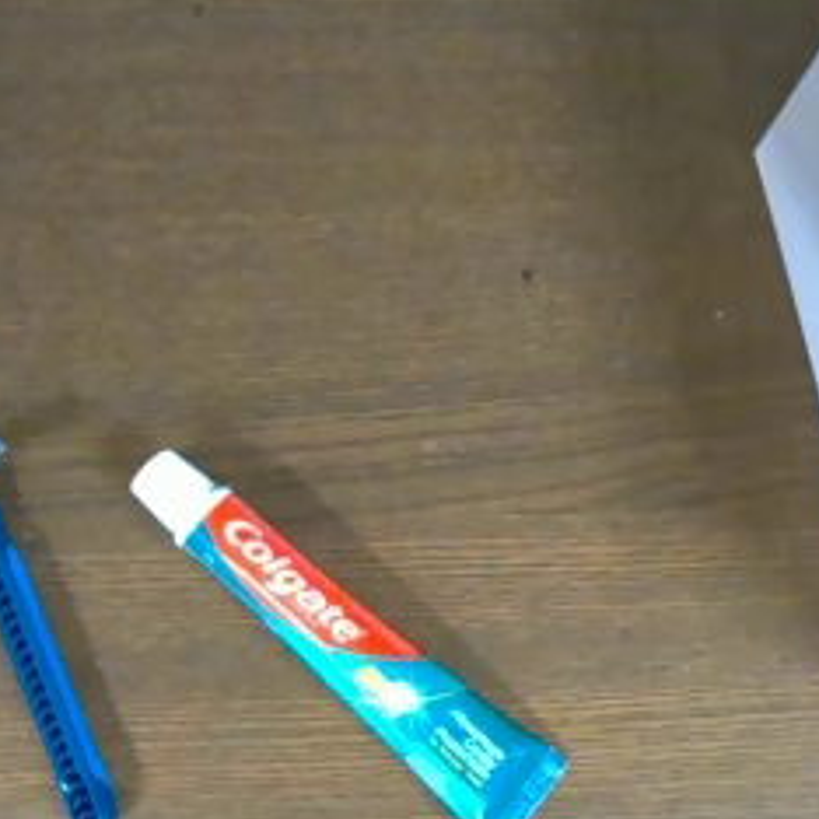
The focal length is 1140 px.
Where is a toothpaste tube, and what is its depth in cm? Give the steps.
Pixel: (477, 757)
Edges: (171, 451), (530, 810)
Size in pixels = sqrt((530 - 171)^2 + (810 - 451)^2) = 508 px
Physical size ≈ 14.1 cm
Depth = focal length * physical size / size in pixels = 1140 * 14.1 / 508 = 31.6 cm
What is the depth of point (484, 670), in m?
0.330
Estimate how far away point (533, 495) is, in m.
0.339
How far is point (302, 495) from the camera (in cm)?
33.5
